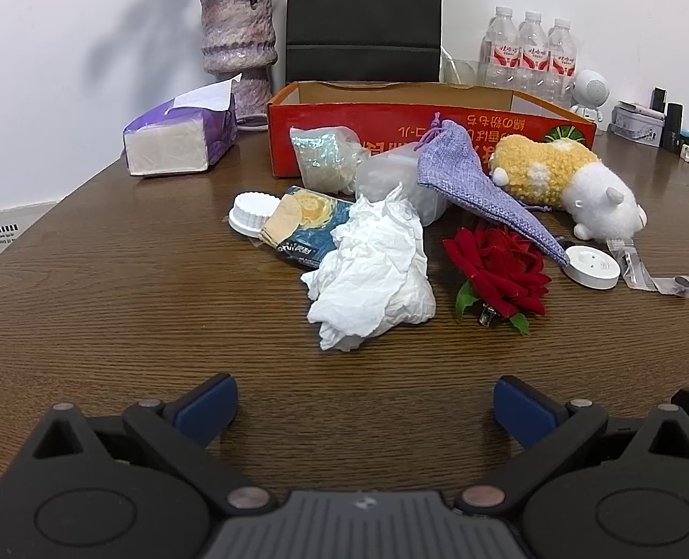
Prompt: please estimate depth for the crumpled white tissue at <369, 276>
A. 18 cm
B. 13 cm
Response: A

Prompt: The black paper bag at <364, 7> further away than the white round disc at <592, 266>?
A. No
B. Yes
Response: B

Prompt: Could you work out the distance between the red fabric rose at <498, 270> and the blue printed packet at <305, 227>?
A. 25 cm
B. 12 cm
Response: B

Prompt: Let me check the distance from the black paper bag at <364, 7> to the white round disc at <592, 266>.
A. 55 cm
B. 115 cm
C. 38 cm
D. 79 cm
Response: A

